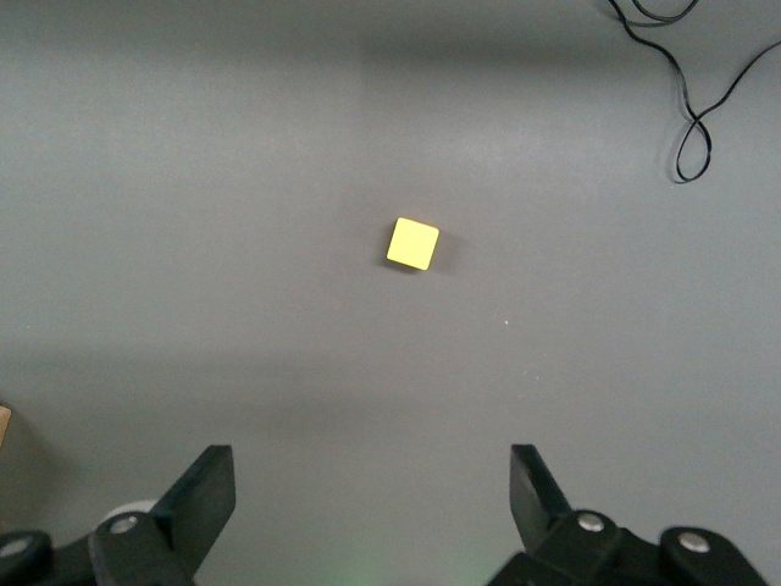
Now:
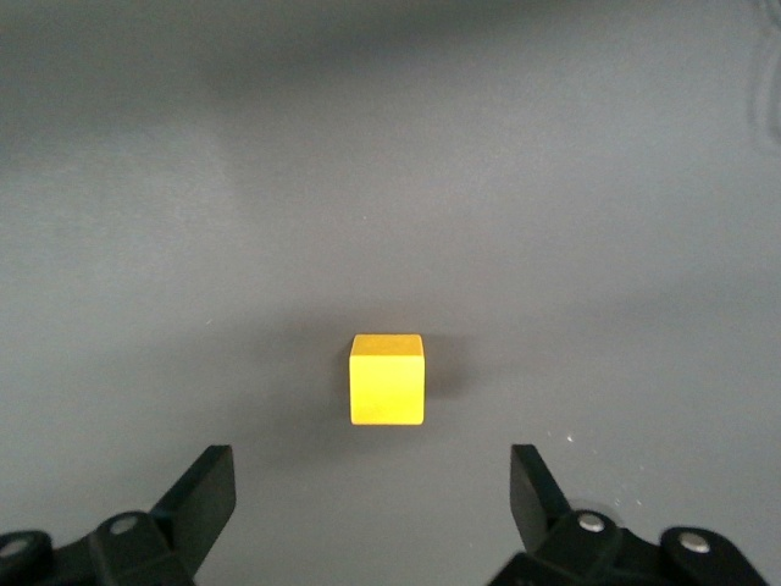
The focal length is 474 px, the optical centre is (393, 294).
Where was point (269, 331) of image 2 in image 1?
[350, 200]
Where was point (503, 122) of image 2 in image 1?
[520, 120]
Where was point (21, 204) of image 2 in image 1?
[235, 83]
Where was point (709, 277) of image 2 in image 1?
[613, 246]
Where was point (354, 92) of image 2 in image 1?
[443, 78]
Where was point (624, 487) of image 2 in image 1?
[530, 365]
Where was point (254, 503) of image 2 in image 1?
[303, 307]
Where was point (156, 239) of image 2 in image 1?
[304, 126]
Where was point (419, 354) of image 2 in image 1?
[436, 229]
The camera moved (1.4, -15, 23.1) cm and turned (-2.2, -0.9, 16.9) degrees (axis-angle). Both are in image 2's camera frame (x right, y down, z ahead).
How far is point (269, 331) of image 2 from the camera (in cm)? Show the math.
Match in image 1: (350, 200)
Lens distortion: small
With the camera's turn undone = (350, 200) rotated by (2.2, 0.9, -16.9) degrees = (329, 197)
Shift in y = 197 - 331 = -134 px
Pixels from centre = 197 - 294 = -97 px
Depth = (focal length · move down - pixels from centre · move ahead) / shift = (474 · (-15) - (-97) · 23.1) / (-134) = (-7110 - (-2240.7)) / (-134) = -4869.3 / (-134) = 36.3 cm
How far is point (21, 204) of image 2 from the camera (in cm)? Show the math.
Match in image 1: (235, 83)
Lens distortion: small
With the camera's turn undone = (235, 83) rotated by (2.2, 0.9, -16.9) degrees = (183, 117)
Shift in x = 183 - 21 = 162 px
Pixels from centre = 183 - 393 = -210 px
Depth = (focal length · move right - pixels from centre · move ahead) / shift = (474 · 1.4 - (-210) · 23.1) / 162 = (663.6 - (-4851)) / 162 = 5514.6 / 162 = 34.0 cm
